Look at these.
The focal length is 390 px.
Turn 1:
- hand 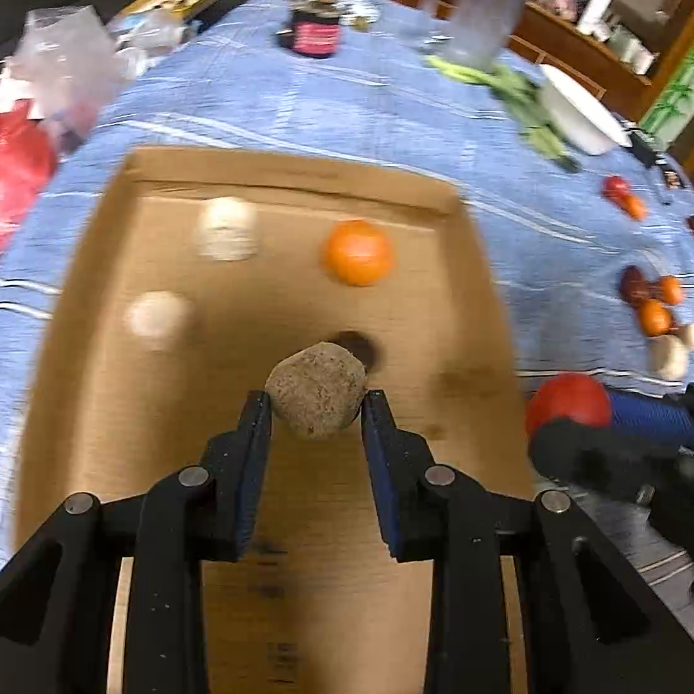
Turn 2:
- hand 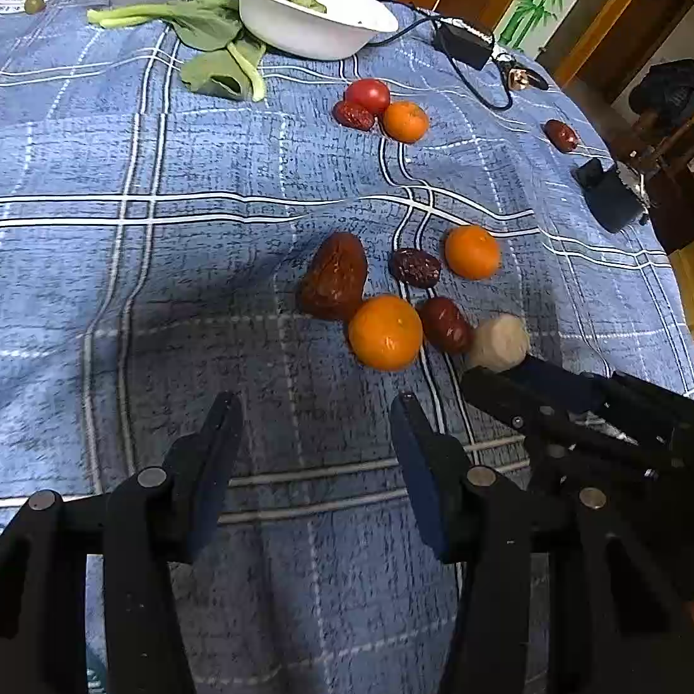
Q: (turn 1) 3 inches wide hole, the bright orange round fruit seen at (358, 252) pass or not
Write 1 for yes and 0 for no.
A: 1
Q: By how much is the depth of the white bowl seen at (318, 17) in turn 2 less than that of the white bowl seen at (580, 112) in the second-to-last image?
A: 4.0 inches
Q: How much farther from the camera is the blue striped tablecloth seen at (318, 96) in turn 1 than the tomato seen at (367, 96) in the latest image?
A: 2.3 inches
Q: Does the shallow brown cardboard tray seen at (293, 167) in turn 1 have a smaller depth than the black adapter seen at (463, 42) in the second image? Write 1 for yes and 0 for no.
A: 1
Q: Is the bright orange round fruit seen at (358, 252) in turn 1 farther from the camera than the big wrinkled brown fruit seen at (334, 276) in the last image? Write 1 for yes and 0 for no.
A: 1
